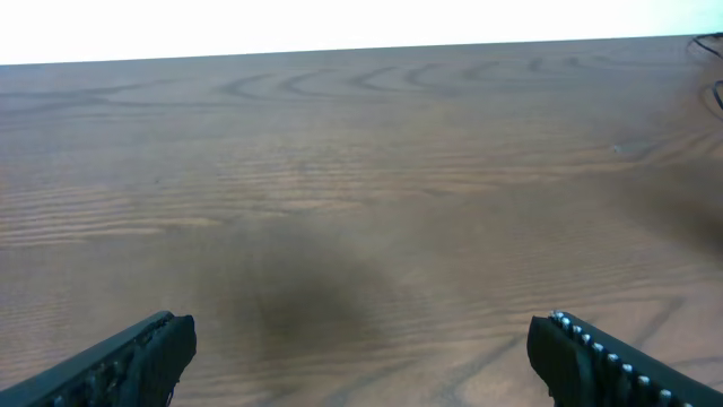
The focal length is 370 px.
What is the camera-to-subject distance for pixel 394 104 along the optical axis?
1.841 ft

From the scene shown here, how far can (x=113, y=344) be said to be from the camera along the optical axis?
71mm

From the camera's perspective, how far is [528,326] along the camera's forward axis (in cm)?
36.1

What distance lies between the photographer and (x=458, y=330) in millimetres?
353

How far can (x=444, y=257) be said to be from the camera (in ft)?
1.320

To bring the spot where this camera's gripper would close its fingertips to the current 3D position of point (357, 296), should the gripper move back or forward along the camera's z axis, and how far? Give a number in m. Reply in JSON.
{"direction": "forward", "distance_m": 0.271}

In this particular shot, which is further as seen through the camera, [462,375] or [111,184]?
[111,184]

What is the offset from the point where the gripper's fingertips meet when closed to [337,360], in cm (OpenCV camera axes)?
(-2.4, 10.6, 23.2)

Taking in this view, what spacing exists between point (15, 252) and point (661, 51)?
1.090 meters

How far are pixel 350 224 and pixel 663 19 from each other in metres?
0.835

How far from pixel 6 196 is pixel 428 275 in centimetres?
47.5

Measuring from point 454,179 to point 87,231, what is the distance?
16.72 inches

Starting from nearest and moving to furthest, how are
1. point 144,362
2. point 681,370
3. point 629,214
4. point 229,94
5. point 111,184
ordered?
point 144,362
point 681,370
point 111,184
point 629,214
point 229,94

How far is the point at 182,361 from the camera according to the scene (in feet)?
0.291

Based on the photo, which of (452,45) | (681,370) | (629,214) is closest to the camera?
(681,370)

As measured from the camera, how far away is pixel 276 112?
52.8cm

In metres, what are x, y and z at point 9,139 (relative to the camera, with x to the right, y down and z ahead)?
(-0.446, -0.081, 0.457)

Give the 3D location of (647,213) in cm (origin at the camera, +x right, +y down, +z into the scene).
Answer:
(36.4, 1.2, 46.7)

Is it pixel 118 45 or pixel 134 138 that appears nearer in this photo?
pixel 134 138

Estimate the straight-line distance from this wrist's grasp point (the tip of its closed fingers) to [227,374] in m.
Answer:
0.271

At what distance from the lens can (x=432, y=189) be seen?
1.516 ft

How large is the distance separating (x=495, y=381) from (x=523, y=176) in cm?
27.0

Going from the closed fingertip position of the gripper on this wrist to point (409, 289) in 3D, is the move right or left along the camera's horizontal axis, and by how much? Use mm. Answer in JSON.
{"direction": "right", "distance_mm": 47}

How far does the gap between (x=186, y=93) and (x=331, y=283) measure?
14.77 inches

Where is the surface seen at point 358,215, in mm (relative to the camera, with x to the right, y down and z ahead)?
(-7, 13, 428)

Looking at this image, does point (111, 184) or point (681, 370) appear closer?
point (681, 370)

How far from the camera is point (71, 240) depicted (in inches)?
14.89
